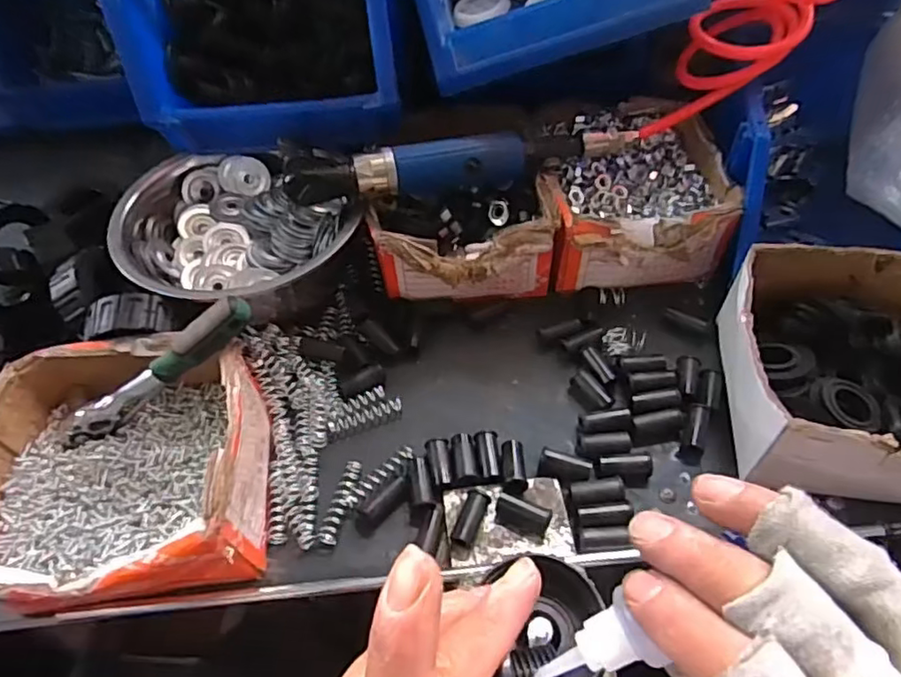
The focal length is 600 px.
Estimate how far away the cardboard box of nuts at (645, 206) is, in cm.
50.2
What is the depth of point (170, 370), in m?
0.367
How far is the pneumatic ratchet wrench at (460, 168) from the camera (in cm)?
44.9
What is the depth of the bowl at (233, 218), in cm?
48.1
